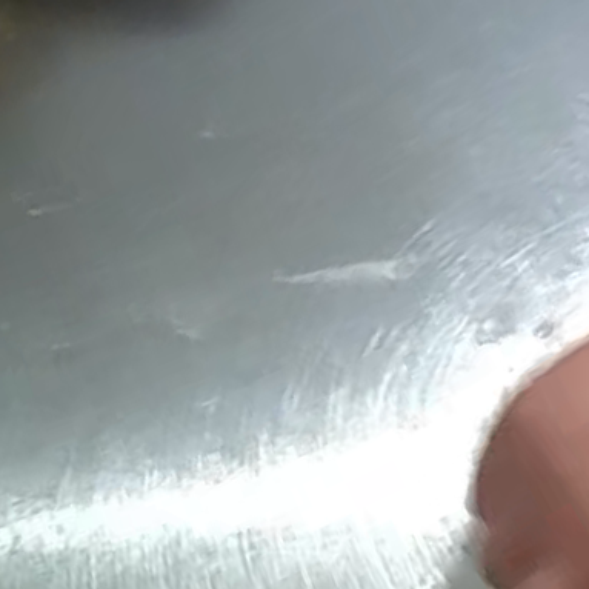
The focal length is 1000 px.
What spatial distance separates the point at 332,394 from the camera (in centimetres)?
46.6

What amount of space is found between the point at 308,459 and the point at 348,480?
21 mm

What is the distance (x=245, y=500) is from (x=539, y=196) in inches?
8.80

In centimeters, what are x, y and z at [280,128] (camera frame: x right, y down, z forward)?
(-0.8, -9.7, 57.9)

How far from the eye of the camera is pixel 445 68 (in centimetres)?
59.6

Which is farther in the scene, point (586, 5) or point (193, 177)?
point (586, 5)

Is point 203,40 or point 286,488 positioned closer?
point 286,488

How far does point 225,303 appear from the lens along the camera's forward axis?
49.4 centimetres

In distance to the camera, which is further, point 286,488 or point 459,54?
point 459,54

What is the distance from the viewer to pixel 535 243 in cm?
51.2

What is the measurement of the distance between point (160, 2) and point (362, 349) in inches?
11.94

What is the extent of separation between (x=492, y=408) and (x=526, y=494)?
0.194 m

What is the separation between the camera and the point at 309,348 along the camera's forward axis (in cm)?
48.0

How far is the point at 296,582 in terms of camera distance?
1.382ft

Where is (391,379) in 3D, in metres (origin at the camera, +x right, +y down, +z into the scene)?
(0.044, 0.038, 0.470)

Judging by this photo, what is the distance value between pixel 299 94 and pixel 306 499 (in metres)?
0.257

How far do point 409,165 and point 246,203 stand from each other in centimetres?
9.2

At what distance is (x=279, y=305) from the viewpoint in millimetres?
495

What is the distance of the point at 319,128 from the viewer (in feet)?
1.906

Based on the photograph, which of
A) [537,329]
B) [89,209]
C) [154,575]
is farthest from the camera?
[89,209]

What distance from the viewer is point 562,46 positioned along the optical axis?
61.1 centimetres

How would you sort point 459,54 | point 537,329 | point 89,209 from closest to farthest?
1. point 537,329
2. point 89,209
3. point 459,54

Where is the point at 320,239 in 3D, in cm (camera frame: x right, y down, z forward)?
(1.3, -2.9, 52.3)
